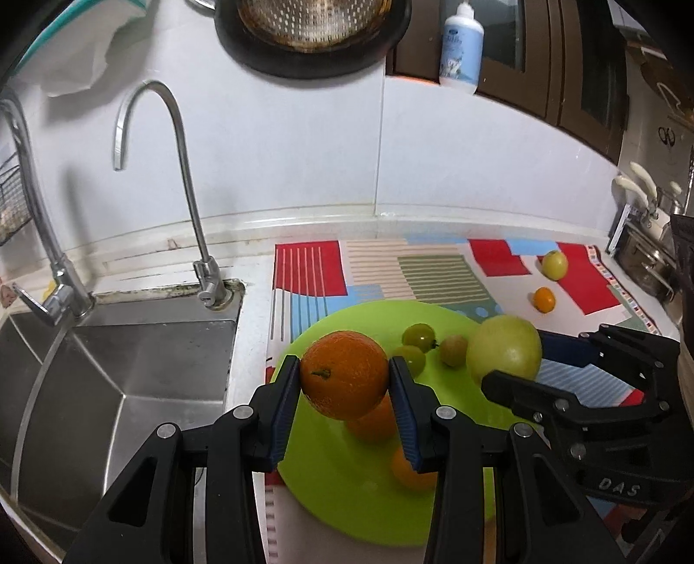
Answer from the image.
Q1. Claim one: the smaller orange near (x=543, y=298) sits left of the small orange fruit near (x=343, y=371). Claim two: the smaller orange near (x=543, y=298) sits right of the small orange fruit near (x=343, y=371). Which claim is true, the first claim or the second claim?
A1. the second claim

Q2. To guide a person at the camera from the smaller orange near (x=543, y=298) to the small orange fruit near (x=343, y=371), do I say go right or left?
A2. left

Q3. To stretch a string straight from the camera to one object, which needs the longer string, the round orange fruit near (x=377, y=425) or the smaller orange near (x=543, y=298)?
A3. the smaller orange

